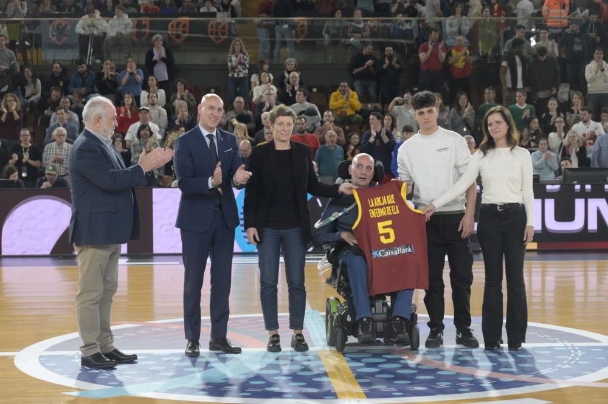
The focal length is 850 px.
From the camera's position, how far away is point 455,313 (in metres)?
6.72

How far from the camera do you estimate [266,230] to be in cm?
657

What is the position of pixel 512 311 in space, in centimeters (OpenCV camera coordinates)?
(158, 83, 645)

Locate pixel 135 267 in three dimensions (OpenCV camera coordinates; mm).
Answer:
(-2301, 891, 11617)

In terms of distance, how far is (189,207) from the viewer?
6.44 meters

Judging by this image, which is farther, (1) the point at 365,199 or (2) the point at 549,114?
(2) the point at 549,114

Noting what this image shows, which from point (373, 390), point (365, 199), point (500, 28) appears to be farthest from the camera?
point (500, 28)

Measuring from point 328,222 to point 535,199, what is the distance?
713 centimetres

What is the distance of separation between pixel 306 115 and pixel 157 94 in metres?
2.95

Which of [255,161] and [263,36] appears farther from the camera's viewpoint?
[263,36]

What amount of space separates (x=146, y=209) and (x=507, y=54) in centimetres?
836

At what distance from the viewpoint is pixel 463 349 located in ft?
21.3

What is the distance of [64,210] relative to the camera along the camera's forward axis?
1273 cm

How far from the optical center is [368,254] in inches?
251

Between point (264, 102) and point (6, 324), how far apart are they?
8925mm

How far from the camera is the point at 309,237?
21.4ft

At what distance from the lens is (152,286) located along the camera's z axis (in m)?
9.88

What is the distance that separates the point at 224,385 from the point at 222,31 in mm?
12764

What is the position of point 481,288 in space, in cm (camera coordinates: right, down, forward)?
(198, 96, 945)

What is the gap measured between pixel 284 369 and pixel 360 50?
39.5 feet

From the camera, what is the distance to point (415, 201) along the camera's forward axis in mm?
6797

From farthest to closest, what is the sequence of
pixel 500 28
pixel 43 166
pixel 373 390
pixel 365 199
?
pixel 500 28 > pixel 43 166 > pixel 365 199 > pixel 373 390

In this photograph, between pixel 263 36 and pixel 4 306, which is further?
pixel 263 36
